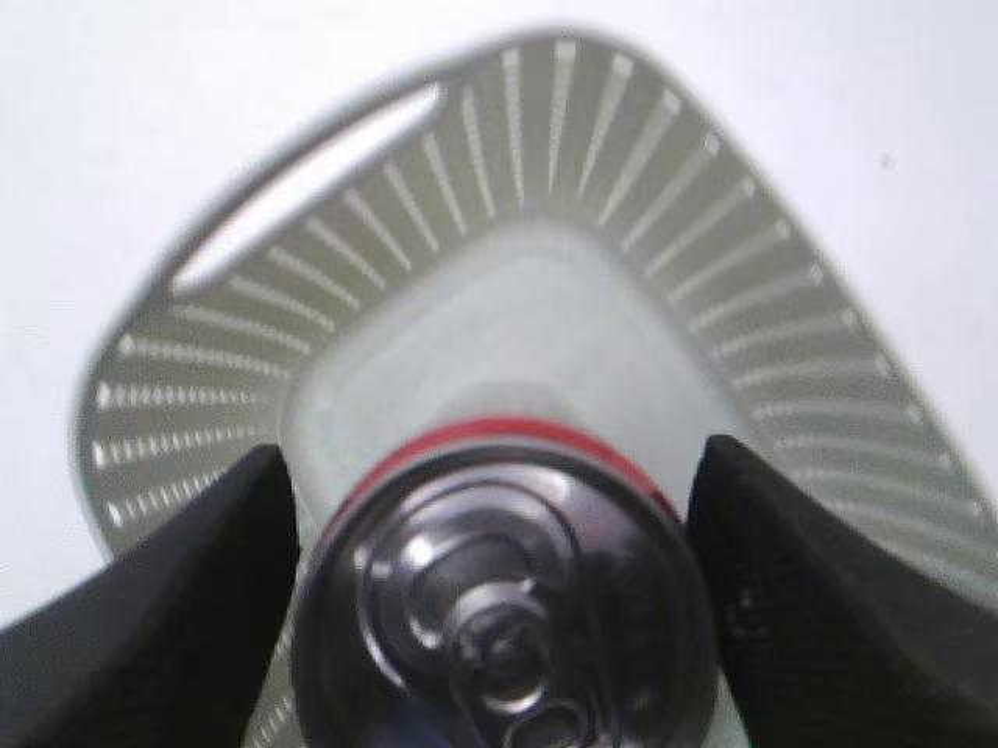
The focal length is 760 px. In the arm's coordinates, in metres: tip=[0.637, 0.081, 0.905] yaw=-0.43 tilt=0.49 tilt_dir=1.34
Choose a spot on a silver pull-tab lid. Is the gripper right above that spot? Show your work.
Silver pull-tab lid: pixel (509, 616)
Spot straight below the gripper: (495, 506)
Error right in the picture ≈ 0.005 m
Error up in the picture ≈ -0.008 m
Picture right, in the arm's axes = (cos(yaw), sin(yaw)) = (cos(-0.43), sin(-0.43)) = (0.909, -0.417)
Picture up, in the arm's axes = (-sin(yaw), cos(yaw)) = (0.417, 0.909)
Move = error right · picture right + error up · picture up = 0.005 · (0.909, -0.417) + (-0.008) · (0.417, 0.909) = (0.001, -0.009) m
Target = tip + move = (0.637, 0.081) + (0.001, -0.009) = (0.638, 0.072) m
Distance to move = √(0.001² + (-0.009)²) = 0.009 m
Lined up (within 0.02 m)? 0.009 < 0.02, so yes
